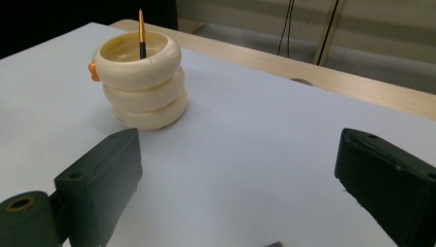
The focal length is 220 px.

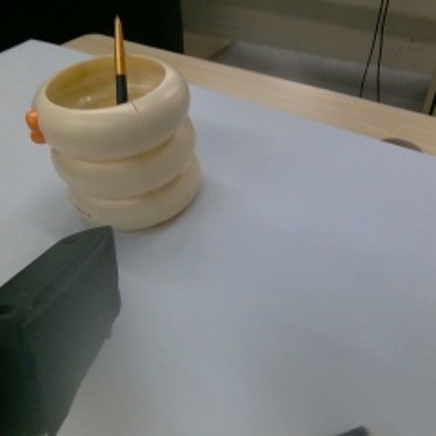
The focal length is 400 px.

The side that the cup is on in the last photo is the left.
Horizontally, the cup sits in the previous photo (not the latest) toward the left.
